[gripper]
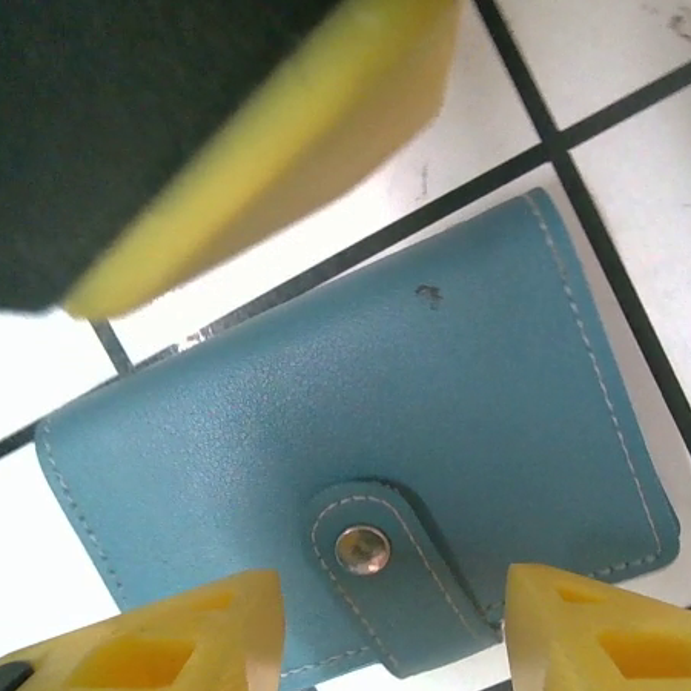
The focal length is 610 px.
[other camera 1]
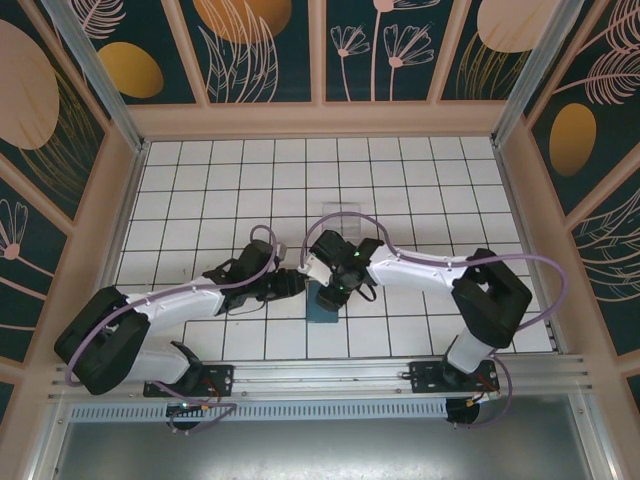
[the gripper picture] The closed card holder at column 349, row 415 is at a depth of 0.109 metres.
